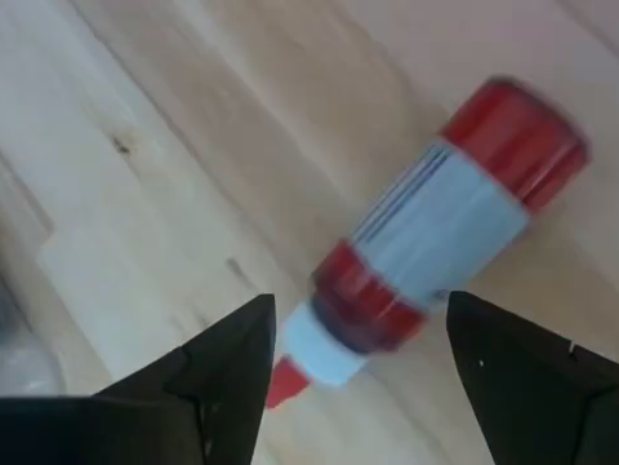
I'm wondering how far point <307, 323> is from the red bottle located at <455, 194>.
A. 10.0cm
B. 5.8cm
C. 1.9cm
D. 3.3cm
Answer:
B
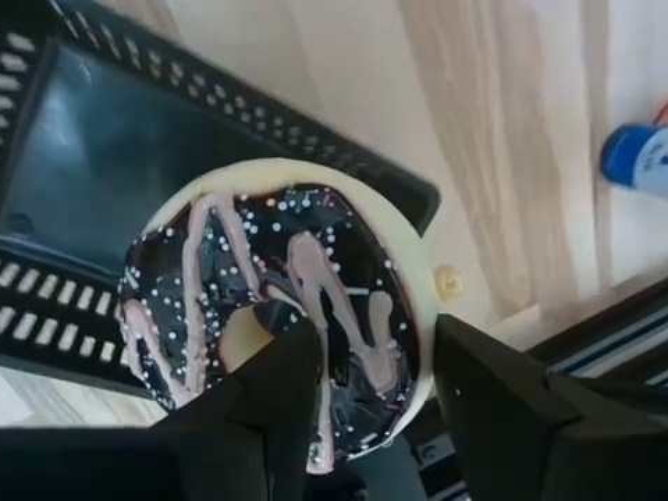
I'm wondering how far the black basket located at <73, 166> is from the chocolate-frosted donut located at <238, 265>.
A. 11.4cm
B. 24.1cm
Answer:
A
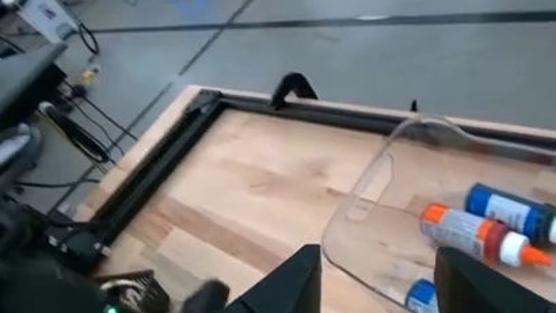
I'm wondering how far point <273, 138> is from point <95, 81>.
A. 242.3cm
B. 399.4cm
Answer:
B
